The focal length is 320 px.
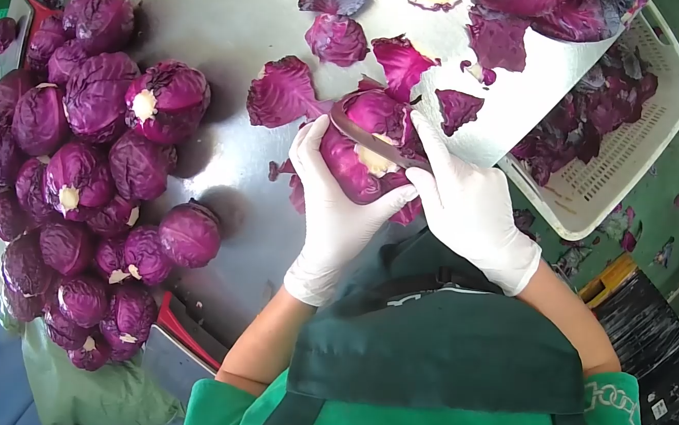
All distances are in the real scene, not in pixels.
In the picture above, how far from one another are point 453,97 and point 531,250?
0.619 ft

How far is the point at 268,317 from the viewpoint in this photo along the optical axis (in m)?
0.31

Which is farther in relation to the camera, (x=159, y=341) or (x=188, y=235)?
(x=159, y=341)

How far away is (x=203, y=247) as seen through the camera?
41.9cm

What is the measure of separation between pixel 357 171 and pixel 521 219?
1095 mm

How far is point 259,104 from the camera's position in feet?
1.24

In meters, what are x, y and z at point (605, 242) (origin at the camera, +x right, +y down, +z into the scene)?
(1.079, 0.116, 0.939)

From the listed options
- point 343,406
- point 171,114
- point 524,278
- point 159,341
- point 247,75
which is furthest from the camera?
point 159,341

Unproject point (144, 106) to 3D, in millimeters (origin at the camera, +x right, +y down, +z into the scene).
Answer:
(-225, -123, 300)

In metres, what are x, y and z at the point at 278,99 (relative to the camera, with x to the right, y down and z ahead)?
(-0.077, -0.143, 0.379)

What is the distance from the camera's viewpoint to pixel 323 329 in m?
0.23

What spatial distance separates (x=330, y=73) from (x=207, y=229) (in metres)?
0.27

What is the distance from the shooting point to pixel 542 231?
1103mm

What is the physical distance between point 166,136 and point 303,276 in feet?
0.78

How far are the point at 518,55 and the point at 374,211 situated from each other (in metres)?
0.25

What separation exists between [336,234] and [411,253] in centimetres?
13.6

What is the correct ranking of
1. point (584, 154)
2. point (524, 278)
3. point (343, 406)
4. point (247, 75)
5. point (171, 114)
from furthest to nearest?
1. point (584, 154)
2. point (247, 75)
3. point (171, 114)
4. point (524, 278)
5. point (343, 406)

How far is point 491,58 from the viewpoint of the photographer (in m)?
0.30

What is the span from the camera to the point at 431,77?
334 mm

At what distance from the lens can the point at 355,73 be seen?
1.148 ft

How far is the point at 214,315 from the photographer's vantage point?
58.1 cm

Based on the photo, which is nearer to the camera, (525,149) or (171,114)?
(171,114)

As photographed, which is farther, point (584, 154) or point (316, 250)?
point (584, 154)
